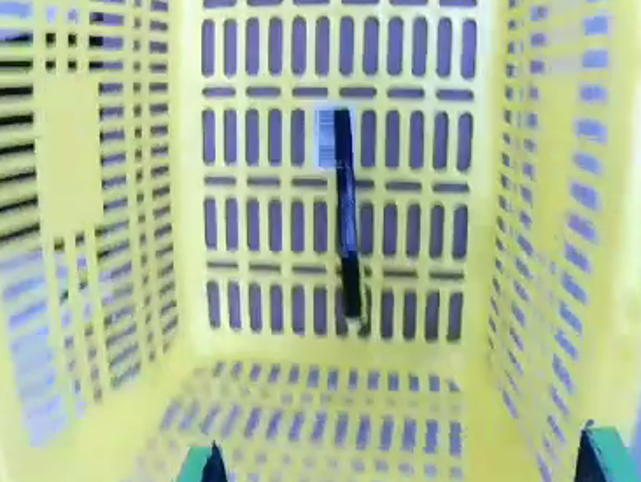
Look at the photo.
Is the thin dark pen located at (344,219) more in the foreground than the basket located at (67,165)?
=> no
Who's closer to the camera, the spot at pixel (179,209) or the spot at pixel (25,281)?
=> the spot at pixel (25,281)
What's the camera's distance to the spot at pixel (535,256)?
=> 268 mm
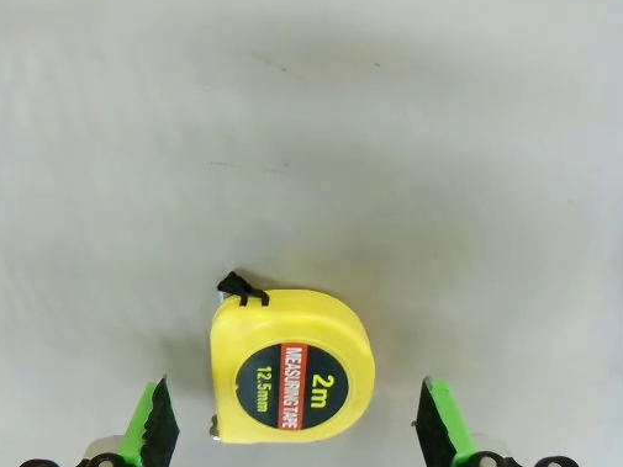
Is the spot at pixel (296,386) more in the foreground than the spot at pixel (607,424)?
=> yes
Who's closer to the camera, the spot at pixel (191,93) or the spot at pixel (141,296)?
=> the spot at pixel (191,93)
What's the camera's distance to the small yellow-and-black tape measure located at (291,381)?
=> 146 mm
